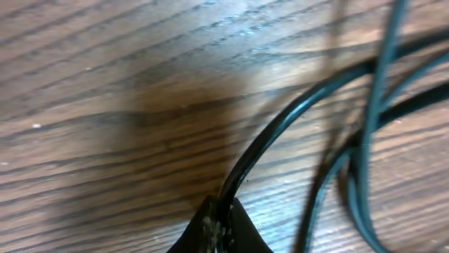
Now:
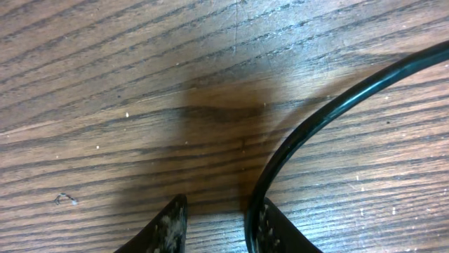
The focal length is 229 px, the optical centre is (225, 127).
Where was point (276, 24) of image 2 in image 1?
[188, 25]
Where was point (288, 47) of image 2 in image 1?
[203, 48]
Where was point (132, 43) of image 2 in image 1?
[33, 48]
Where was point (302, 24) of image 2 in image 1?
[213, 25]
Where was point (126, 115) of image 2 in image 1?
[35, 126]
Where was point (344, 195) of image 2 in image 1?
[269, 188]
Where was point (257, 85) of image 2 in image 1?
[174, 88]
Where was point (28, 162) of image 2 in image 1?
out of view
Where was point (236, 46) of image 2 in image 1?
[149, 49]
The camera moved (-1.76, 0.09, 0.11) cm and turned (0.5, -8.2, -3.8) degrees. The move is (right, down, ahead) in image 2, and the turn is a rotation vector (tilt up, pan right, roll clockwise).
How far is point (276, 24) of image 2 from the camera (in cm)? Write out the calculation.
In image 1: (188, 25)
Lens distortion: small
With the camera's turn undone = (188, 25) rotated by (-0.5, 8.2, 3.8) degrees = (228, 27)
Shift in x = 228 - 276 = -48 px
Pixels from centre = 228 - 225 = 3 px
Depth = (focal length * move right - pixels from centre * move ahead) / shift = (229 * (-1.76) - 3 * 0.11) / (-48) = (-403.04 - 0.33) / (-48) = -403.37 / (-48) = 8.4 cm
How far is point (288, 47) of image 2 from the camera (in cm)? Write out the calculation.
In image 1: (203, 48)
Lens distortion: small
With the camera's turn undone = (203, 48) rotated by (-0.5, 8.2, 3.8) degrees = (241, 50)
Shift in x = 241 - 288 = -47 px
Pixels from centre = 241 - 225 = 16 px
Depth = (focal length * move right - pixels from centre * move ahead) / shift = (229 * (-1.76) - 16 * 0.11) / (-47) = (-403.04 - 1.76) / (-47) = -404.8 / (-47) = 8.6 cm
